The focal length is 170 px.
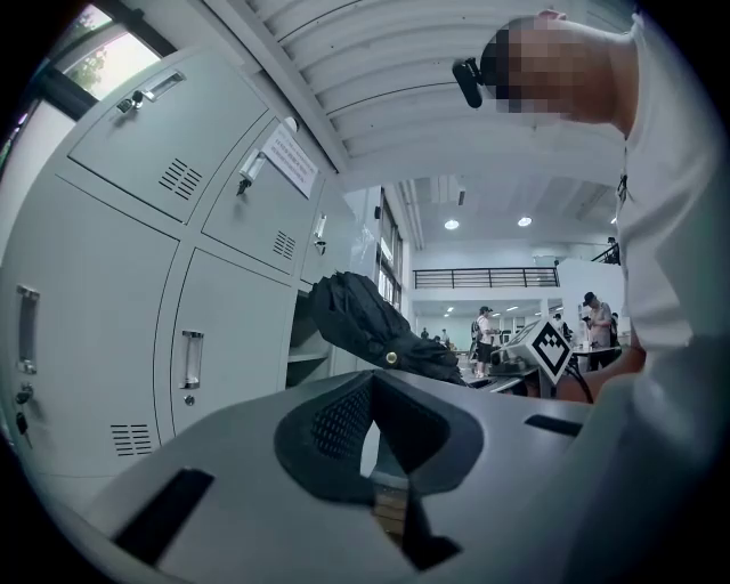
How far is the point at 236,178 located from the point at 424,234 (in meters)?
6.540

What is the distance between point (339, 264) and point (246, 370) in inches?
20.50

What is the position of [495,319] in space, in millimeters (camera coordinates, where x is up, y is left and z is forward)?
(-1181, -5001, 5761)

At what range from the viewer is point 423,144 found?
1.242 metres

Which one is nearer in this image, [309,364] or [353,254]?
[309,364]

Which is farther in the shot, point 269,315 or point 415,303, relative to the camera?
point 415,303

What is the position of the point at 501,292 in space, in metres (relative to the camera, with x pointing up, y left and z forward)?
(-0.105, -4.906, 5.380)

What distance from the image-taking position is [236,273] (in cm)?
32.0

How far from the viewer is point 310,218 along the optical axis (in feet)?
1.796

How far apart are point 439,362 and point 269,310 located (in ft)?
1.306

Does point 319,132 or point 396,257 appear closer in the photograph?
point 319,132

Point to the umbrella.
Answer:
[358, 319]

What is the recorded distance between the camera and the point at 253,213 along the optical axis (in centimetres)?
34.9

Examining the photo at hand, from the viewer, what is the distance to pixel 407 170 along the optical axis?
1335mm

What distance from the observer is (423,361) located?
189mm

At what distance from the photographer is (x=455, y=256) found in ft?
19.923

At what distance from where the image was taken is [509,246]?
5.364m

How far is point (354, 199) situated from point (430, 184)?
330.6cm
